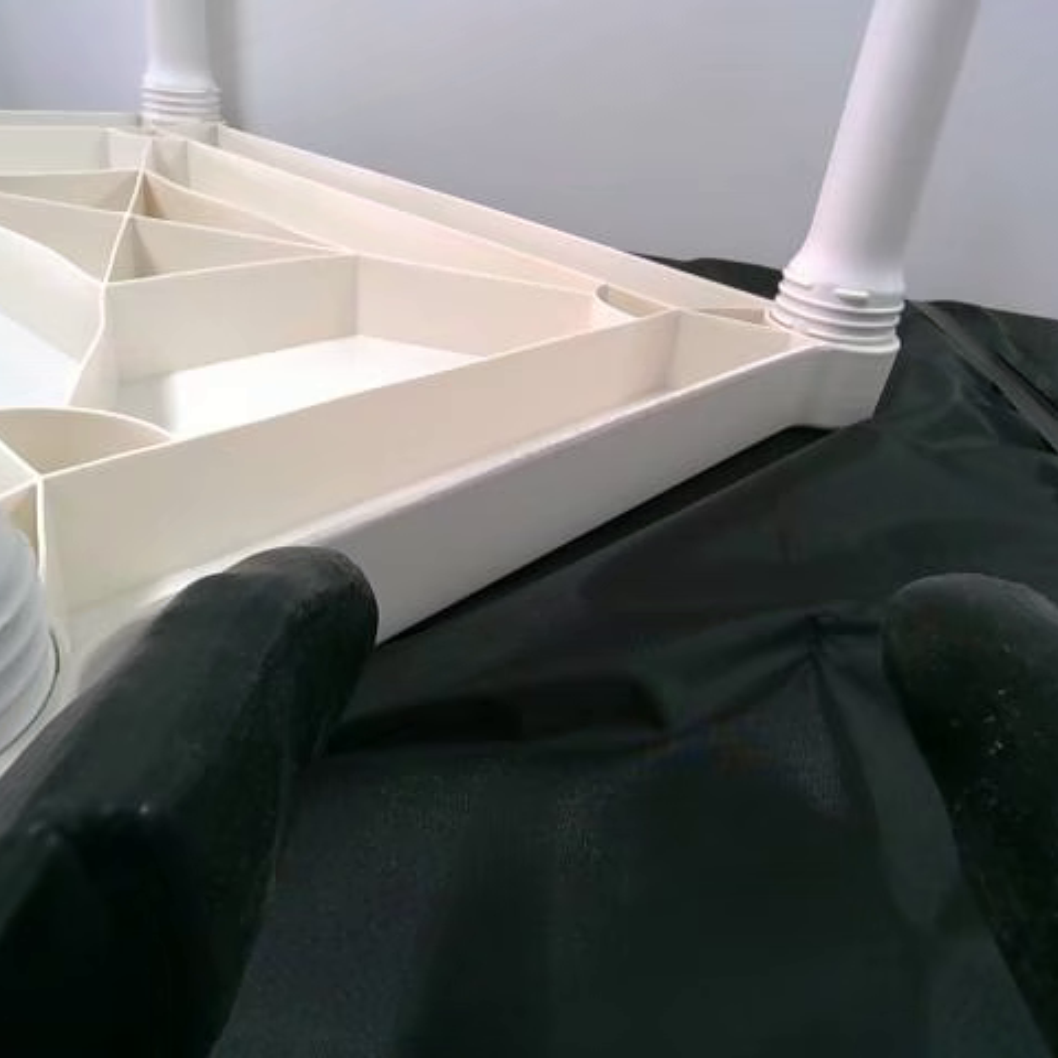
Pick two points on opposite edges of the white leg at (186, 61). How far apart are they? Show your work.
True span ≈ 3.9 cm
Endpoints: (148, 61), (210, 61)
Span in the image = 210 - 148 = 62 px
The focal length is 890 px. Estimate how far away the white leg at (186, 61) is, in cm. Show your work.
Depth = focal length * true span / span in the image = 890 * 3.9 / 62 = 56.0 cm
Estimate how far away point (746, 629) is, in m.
0.22
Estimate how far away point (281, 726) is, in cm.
7.2
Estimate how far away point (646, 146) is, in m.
0.59
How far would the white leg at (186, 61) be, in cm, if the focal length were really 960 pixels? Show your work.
Depth = focal length * true span / span in the image = 960 * 3.9 / 62 = 60.4 cm
